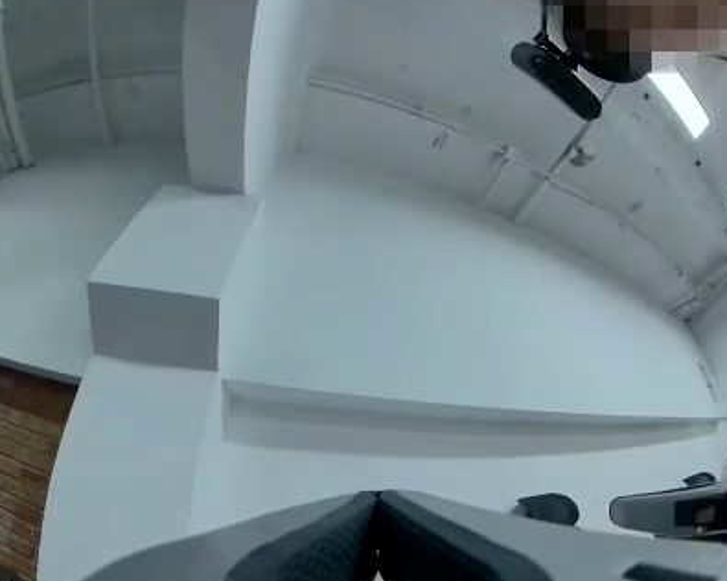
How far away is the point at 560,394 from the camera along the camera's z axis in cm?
102.3

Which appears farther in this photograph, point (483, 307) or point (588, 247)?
point (588, 247)

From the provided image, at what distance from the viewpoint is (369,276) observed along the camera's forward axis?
1.163m

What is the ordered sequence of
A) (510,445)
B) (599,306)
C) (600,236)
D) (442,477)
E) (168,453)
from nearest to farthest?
(168,453)
(442,477)
(510,445)
(599,306)
(600,236)

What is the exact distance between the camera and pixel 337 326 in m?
0.944

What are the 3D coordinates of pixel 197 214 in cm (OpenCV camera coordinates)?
(-56.3, -28.2, 89.7)

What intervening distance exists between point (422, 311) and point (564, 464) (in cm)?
99.0

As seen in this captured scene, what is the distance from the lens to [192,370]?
0.682 metres

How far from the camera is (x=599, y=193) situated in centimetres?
212.0

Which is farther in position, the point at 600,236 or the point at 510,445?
the point at 600,236

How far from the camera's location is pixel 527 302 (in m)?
1.406

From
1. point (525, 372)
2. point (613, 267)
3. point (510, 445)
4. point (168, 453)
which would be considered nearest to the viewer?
point (168, 453)

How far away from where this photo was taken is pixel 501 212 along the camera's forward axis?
7.033 ft

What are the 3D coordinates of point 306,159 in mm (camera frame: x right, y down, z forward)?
(-369, -874, 1805)

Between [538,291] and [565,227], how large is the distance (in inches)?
44.03

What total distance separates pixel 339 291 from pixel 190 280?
52.3 centimetres

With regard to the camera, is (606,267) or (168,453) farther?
(606,267)

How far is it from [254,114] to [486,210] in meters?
1.774

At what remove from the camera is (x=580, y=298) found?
5.555 ft

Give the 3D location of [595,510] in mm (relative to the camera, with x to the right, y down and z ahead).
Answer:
(1112, 967, 798)

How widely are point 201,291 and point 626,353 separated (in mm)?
2425

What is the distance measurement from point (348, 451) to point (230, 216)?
2.937 ft

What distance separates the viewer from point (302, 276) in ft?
3.489
